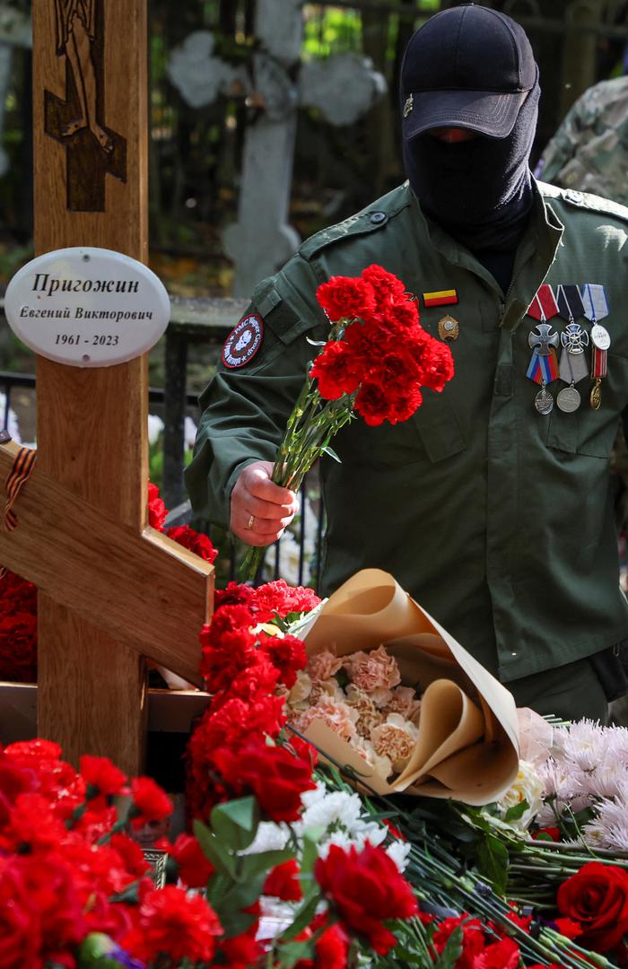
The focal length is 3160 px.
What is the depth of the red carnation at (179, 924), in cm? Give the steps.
Edge pixels: (137, 929), (221, 929)
Actual size: about 7.6 cm
Apparent size = 221 - 137 = 84 px
Distance from the camera = focal length * actual size / apparent size = 3160 * 7.6 / 84 = 285.9 cm
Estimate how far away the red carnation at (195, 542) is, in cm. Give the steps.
Edge pixels: (168, 528), (216, 557)
Actual size: about 6.4 cm
Apparent size = sqrt((216 - 168)^2 + (557 - 528)^2) = 56 px
Distance from the camera = focal length * actual size / apparent size = 3160 * 6.4 / 56 = 361.1 cm
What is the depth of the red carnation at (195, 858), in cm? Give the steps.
Edge pixels: (176, 839), (205, 886)
Actual size: about 5.5 cm
Apparent size = sqrt((205 - 176)^2 + (886 - 839)^2) = 55 px
Distance from the camera = focal length * actual size / apparent size = 3160 * 5.5 / 55 = 316.0 cm
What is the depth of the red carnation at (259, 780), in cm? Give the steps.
Edge pixels: (215, 753), (300, 811)
Actual size: about 10.3 cm
Apparent size = sqrt((300 - 215)^2 + (811 - 753)^2) = 103 px
Distance from the camera = focal length * actual size / apparent size = 3160 * 10.3 / 103 = 316.0 cm
